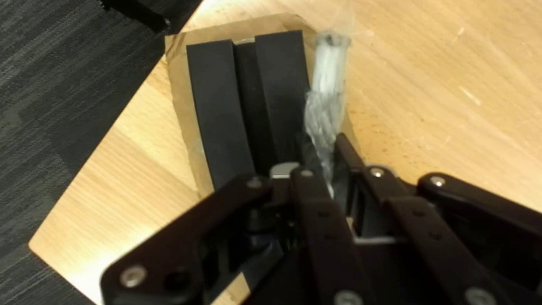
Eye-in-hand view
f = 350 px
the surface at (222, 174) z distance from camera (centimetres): 19.9
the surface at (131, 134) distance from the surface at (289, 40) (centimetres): 15.6
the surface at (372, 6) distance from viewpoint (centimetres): 26.2
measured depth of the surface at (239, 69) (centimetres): 20.2
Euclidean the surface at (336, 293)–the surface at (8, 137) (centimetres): 142.2
